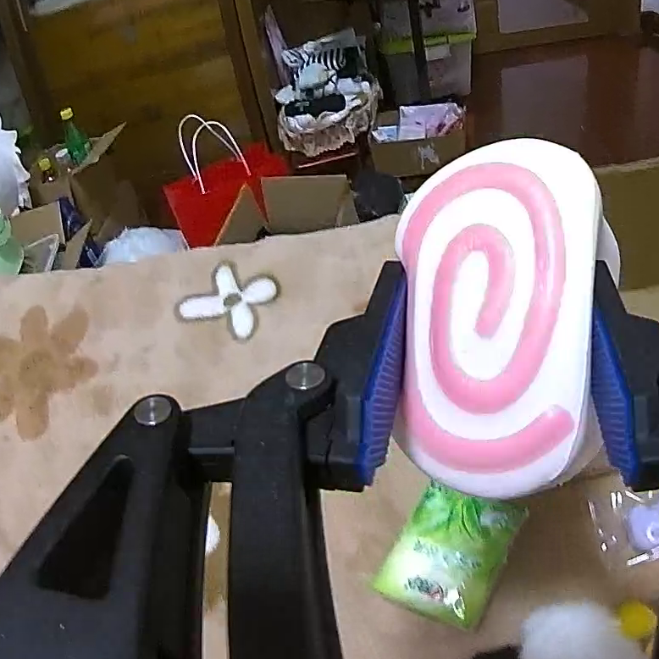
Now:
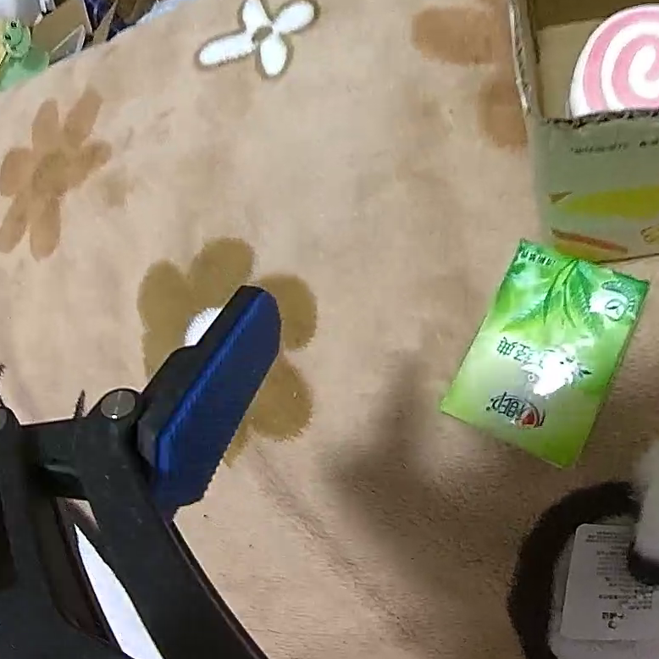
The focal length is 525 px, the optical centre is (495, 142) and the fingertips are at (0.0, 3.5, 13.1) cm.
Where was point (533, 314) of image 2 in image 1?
[439, 525]
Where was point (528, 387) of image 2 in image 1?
[435, 573]
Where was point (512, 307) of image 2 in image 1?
[424, 520]
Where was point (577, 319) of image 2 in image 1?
[471, 529]
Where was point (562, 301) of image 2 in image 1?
[461, 517]
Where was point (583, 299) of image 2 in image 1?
[475, 516]
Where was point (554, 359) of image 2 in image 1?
[454, 555]
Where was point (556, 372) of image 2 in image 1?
[455, 564]
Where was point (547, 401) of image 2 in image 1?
[450, 583]
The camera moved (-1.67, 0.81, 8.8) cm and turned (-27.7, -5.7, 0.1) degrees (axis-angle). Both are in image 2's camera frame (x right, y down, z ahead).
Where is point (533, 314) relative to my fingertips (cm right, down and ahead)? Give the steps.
Match in image 1: (439, 525)
Lens distortion: too large to triangulate
Estimated depth ≈ 17.9 cm
Right of the camera ≈ 1.3 cm
Down from the camera ≈ 6.1 cm
Offset = (right, down, depth) − fingertips = (1.3, 6.1, 17.9) − (0.0, 3.5, 13.1) = (1.3, 2.6, 4.8) cm
Between the fingers? no
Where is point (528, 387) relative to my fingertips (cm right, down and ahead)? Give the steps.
Match in image 1: (435, 573)
Lens distortion: too large to triangulate
Estimated depth ≈ 16.5 cm
Right of the camera ≈ 1.1 cm
Down from the camera ≈ 8.4 cm
Offset = (right, down, depth) − fingertips = (1.1, 8.4, 16.5) − (0.0, 3.5, 13.1) = (1.1, 4.9, 3.4) cm
Between the fingers? no
